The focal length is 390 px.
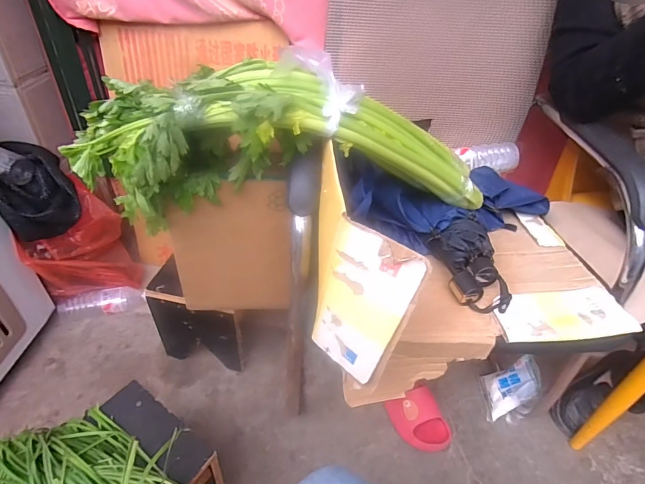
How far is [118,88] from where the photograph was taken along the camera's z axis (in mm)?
489

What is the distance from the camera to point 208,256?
69.3 cm

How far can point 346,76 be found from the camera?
79.0cm

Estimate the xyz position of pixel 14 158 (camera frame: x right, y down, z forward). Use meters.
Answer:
(-0.659, -0.178, 0.833)

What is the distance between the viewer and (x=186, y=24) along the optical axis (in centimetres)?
85.8

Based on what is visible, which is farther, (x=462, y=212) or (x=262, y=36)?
(x=262, y=36)

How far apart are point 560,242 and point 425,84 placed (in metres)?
0.420

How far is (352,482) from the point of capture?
0.383 meters

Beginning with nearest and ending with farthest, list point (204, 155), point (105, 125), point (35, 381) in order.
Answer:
point (105, 125)
point (204, 155)
point (35, 381)

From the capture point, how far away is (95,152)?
1.660ft

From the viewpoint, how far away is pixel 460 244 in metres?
0.633

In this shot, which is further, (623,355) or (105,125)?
(623,355)

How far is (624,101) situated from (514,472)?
2.465 ft

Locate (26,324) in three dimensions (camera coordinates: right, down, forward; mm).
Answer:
(-660, 183, 868)

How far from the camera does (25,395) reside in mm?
856

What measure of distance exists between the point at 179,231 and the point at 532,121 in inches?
36.05

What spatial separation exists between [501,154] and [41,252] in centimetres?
104.8

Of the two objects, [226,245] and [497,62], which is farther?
[497,62]

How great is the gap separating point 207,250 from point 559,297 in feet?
1.930

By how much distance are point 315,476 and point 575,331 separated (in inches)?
16.41

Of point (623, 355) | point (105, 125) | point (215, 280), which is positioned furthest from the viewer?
point (623, 355)

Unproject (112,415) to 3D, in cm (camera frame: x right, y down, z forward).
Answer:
(-32.6, 26.9, 60.4)

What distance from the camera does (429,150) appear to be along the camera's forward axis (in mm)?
609
